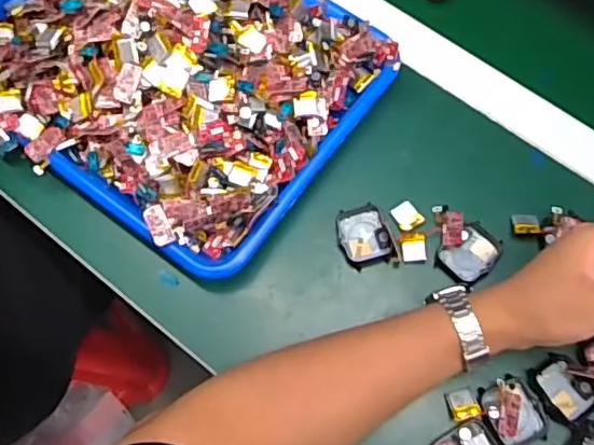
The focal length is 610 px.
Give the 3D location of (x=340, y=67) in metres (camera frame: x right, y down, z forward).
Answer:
(0.035, -0.123, 0.488)

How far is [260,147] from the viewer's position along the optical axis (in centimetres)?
48.3

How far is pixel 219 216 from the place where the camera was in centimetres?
45.5

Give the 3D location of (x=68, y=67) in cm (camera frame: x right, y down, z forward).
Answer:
(-17.8, -12.1, 48.6)

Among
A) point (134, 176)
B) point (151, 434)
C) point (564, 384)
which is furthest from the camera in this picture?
point (134, 176)

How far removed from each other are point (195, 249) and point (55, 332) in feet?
1.076

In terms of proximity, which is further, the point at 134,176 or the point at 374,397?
the point at 134,176

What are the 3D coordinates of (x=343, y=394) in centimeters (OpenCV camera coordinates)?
(2.9, 10.7, 37.5)

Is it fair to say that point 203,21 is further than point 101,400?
No

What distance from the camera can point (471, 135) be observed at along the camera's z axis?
49.0 cm

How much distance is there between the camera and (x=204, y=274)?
0.455 meters

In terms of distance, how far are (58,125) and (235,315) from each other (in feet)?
0.663

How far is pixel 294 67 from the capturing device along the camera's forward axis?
1.599 ft

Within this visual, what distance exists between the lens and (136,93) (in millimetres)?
472

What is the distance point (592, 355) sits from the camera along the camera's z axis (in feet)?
1.378

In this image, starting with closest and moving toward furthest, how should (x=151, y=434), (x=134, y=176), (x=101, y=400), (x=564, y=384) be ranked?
(x=151, y=434) < (x=564, y=384) < (x=134, y=176) < (x=101, y=400)

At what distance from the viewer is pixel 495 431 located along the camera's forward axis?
0.407m

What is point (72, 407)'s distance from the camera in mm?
967

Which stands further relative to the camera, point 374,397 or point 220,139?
point 220,139

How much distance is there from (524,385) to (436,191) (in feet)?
0.521

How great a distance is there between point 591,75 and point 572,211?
0.392 ft

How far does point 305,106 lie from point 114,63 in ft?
0.491

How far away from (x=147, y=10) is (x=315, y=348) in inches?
11.24
